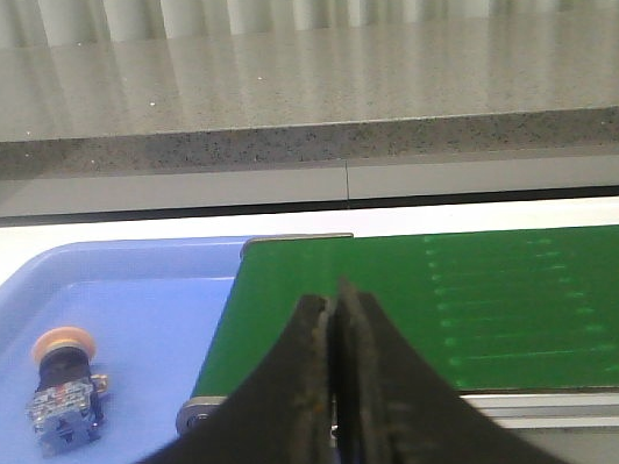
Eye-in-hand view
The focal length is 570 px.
| distant one of point (485, 258), point (51, 273) | Point (51, 273). |
| depth to point (587, 184) | 0.56 meters. |
| point (396, 293) camera depth | 0.34 meters. |
| point (223, 264) distance to camera | 0.49 meters. |
| farther one between point (142, 283) and point (561, 283) | Point (142, 283). |
